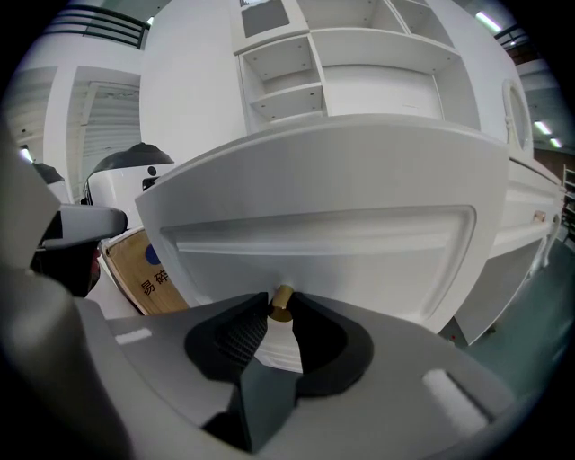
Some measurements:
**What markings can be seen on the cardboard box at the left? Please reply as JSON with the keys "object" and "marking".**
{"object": "cardboard box", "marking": "dark Chinese characters and a round blue mark"}

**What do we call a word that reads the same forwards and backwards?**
It is called a palindrome.

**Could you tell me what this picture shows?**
A gripper with black fingers is at a small brass-coloured knob on a white drawer-like panel, with white shelving above it in a large indoor space.

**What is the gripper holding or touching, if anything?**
A small brass-coloured knob

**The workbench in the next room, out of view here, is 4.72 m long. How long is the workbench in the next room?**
4.72 m

**From the camera, how far is the small brass knob at (281, 299)? Answer in inches. Format: JSON**
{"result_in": 3.9}

**Distance from camera to the point at (190, 116): does it exceed 10 inches? Format: JSON**
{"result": true}

**What is the true 3D distance from the small brass knob at (281, 299) to the point at (364, 158)? Answer in inches. Format: JSON**
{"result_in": 4.4}

